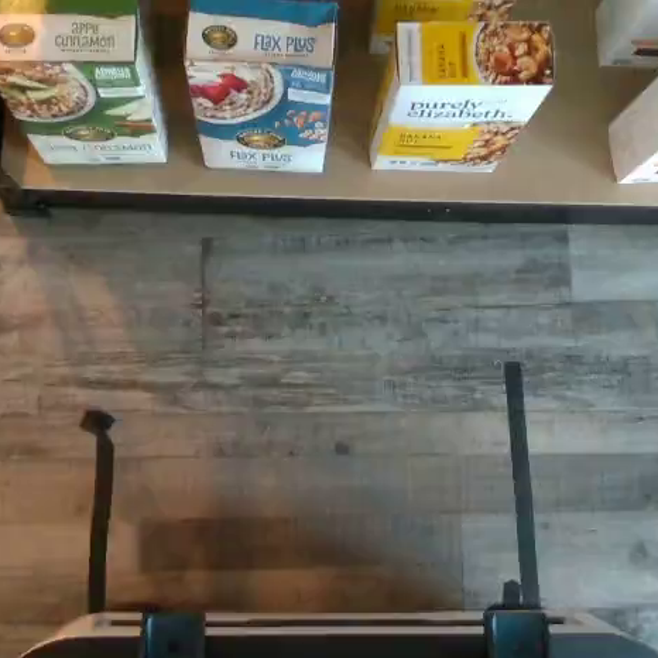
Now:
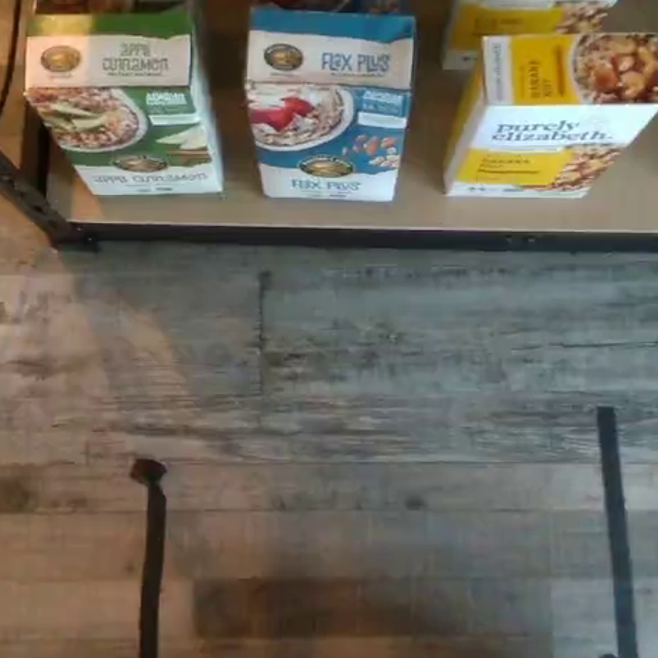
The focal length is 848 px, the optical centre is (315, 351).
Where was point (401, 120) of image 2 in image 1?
[326, 97]
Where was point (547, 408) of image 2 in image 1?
[461, 363]
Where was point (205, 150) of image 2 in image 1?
[149, 122]
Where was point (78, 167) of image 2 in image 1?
[31, 136]
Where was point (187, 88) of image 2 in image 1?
[132, 63]
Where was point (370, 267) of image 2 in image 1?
[303, 235]
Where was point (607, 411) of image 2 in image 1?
[514, 365]
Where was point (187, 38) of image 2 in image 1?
[132, 18]
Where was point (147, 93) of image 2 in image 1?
[96, 68]
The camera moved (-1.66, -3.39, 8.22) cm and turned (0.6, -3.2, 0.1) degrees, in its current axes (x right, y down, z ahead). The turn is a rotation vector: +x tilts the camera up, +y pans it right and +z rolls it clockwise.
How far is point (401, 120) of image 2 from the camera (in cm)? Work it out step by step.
In image 1: (326, 97)
Lens distortion: small
Without the rotation = (326, 97) rotated by (-0.6, 3.2, -0.1) degrees = (373, 106)
Parallax in x = 373 - 401 = -28 px
Pixels from centre = 373 - 315 = 58 px
Depth = (focal length · move right - pixels from centre · move ahead) / parallax = (848 · (-1.66) - 58 · 8.22) / (-28) = (-1407.68 - 476.76) / (-28) = -1884.44 / (-28) = 67.3 cm
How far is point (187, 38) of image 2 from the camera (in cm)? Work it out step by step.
In image 1: (132, 18)
Lens distortion: small
Without the rotation = (132, 18) rotated by (-0.6, 3.2, -0.1) degrees = (181, 32)
Parallax in x = 181 - 187 = -6 px, too small to triangulate
Depth ≈ 63.6 cm
